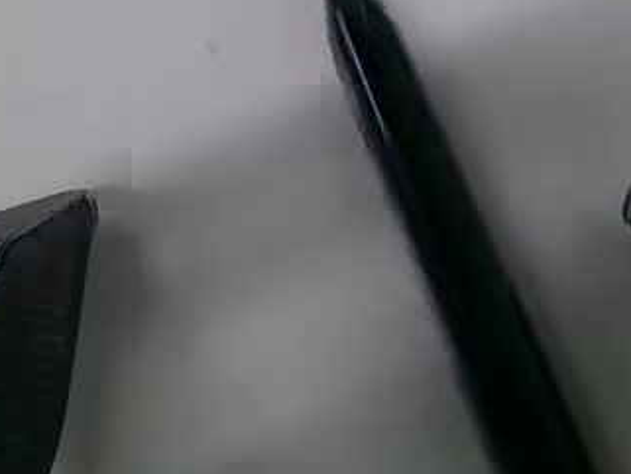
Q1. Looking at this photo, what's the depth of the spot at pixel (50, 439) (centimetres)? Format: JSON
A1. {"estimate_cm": 8.2}

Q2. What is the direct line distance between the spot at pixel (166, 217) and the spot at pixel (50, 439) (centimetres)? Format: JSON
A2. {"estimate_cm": 3.6}

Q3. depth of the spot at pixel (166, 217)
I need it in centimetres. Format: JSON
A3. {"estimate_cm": 10.8}

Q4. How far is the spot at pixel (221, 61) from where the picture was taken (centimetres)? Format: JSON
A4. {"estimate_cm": 11.5}

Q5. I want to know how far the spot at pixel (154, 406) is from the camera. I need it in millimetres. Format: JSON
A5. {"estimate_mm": 100}

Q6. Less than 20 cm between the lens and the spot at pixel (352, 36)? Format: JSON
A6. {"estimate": true}

